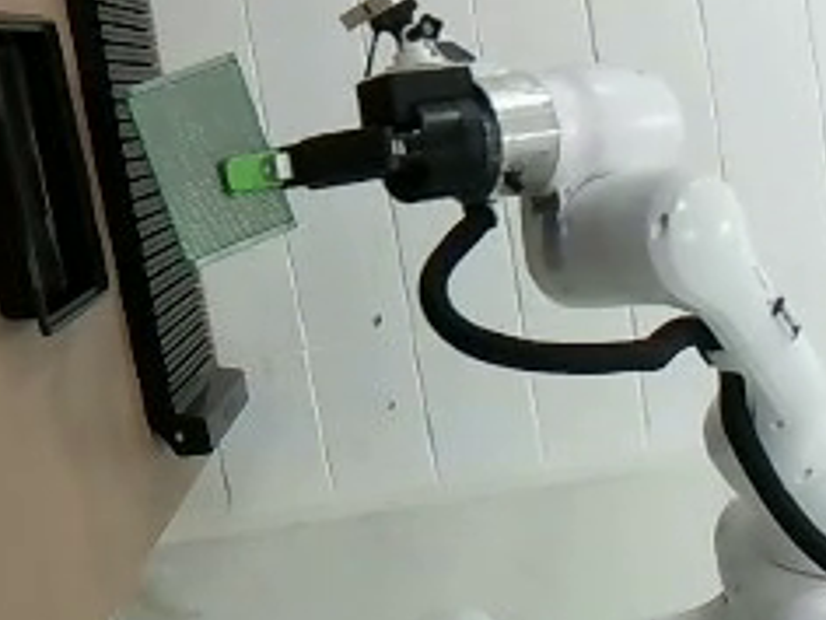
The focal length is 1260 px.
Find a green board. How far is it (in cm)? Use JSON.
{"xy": [190, 117], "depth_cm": 74.1}
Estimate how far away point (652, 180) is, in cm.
83.5
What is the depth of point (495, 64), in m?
1.99
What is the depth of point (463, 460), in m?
2.20
